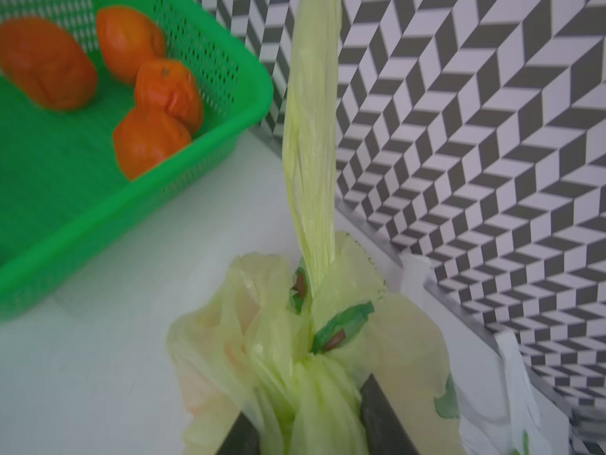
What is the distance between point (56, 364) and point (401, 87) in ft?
1.310

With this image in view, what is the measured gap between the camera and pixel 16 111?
281 millimetres

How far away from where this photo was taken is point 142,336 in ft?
0.775

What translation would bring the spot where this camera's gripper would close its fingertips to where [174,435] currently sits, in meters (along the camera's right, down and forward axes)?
(-0.113, 0.117, 0.121)

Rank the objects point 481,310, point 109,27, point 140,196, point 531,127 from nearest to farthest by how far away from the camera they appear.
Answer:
point 140,196, point 531,127, point 109,27, point 481,310

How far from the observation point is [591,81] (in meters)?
0.200

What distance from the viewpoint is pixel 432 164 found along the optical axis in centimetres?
30.0

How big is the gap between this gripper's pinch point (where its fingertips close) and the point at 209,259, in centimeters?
22.5

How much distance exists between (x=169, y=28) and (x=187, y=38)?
3.1 cm

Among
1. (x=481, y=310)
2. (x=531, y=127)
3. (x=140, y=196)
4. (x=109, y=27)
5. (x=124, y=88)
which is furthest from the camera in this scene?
(x=481, y=310)

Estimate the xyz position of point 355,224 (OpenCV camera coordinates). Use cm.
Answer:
(8.1, -0.4, 39.4)

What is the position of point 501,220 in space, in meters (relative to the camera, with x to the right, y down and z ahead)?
(0.228, -0.008, 0.297)

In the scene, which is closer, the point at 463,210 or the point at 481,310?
the point at 463,210

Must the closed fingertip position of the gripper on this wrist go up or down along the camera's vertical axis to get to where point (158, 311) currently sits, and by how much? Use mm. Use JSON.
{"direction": "down", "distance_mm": 25}

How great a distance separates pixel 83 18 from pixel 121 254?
0.281 m

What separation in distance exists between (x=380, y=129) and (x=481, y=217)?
0.155m

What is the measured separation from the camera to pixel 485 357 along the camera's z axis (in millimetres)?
378

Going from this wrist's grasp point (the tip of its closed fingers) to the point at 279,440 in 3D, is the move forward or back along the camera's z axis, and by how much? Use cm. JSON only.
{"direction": "back", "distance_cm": 2.4}

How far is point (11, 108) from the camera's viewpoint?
0.280m

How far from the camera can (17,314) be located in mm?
211

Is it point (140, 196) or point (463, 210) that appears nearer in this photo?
point (140, 196)

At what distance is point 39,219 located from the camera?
9.59 inches

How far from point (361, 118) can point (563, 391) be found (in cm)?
50.5

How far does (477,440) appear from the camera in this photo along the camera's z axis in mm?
323

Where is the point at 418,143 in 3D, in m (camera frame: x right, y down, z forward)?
(0.131, -0.088, 0.294)

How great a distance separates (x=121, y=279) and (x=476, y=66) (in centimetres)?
38.0
